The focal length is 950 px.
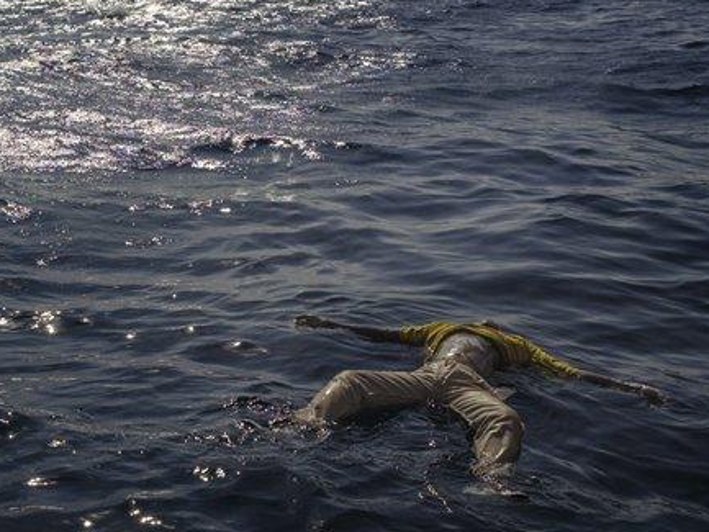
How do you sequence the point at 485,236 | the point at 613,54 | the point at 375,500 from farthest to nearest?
the point at 613,54 → the point at 485,236 → the point at 375,500

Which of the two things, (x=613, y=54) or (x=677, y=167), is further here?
(x=613, y=54)

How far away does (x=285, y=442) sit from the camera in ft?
22.2

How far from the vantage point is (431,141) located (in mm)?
19173

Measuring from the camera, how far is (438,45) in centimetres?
3316

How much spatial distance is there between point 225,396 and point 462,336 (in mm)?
2119

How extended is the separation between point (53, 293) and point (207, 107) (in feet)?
41.1

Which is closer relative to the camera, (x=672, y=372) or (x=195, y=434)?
(x=195, y=434)

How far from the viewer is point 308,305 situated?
10.1 metres

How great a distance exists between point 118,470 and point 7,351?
269 cm

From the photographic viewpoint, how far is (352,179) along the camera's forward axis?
52.0 feet

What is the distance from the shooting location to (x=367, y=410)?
23.8ft

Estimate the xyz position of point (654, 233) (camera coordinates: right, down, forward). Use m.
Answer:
(4.10, -0.45, 13.29)

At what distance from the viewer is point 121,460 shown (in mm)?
6479

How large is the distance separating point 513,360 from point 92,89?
18.2 meters

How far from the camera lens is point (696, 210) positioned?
568 inches

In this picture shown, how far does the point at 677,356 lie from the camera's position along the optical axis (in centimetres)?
927

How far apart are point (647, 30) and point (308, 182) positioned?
81.7ft

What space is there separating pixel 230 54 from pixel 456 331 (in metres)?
24.3

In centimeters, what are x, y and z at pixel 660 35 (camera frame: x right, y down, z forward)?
(1095, -829, 3456)

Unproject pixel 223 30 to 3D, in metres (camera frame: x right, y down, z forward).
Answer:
(-5.42, -9.78, 38.85)

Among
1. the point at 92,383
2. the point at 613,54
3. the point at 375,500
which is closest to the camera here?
the point at 375,500

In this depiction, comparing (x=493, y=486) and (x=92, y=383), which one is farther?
(x=92, y=383)
